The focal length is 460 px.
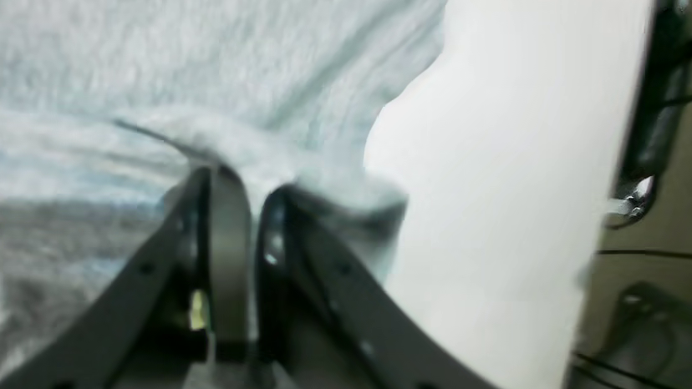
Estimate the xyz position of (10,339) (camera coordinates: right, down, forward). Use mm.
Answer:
(-106, 46, 127)

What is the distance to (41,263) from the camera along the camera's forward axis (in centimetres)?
13.1

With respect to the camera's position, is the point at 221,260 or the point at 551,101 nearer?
the point at 221,260

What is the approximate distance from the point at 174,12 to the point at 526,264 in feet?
0.762

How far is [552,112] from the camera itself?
0.900ft

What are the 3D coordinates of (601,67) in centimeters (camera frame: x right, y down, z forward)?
(14.2, -7.1, 29.2)

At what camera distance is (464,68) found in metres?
0.236

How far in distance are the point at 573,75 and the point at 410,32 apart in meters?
0.120

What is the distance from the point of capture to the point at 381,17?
19.6cm

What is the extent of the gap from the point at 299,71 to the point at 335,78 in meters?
0.017

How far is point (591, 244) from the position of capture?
0.316 metres

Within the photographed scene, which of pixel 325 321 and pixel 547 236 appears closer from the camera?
pixel 325 321

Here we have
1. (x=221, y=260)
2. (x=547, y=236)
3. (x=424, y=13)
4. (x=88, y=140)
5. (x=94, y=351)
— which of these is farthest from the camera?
(x=547, y=236)

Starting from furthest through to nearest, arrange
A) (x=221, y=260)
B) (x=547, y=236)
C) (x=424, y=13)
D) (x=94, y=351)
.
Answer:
(x=547, y=236)
(x=424, y=13)
(x=221, y=260)
(x=94, y=351)

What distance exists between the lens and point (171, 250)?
8.4 centimetres

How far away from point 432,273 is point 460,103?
3.37 inches

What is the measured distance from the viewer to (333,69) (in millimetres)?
184

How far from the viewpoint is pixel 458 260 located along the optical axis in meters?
0.254

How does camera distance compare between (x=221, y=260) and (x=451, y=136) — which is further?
(x=451, y=136)

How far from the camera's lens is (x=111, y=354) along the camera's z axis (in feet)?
0.192

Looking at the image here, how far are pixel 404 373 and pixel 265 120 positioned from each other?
0.125 metres

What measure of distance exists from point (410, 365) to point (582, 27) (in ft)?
0.879

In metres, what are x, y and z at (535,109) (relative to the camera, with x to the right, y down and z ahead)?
(0.098, -0.044, 0.267)
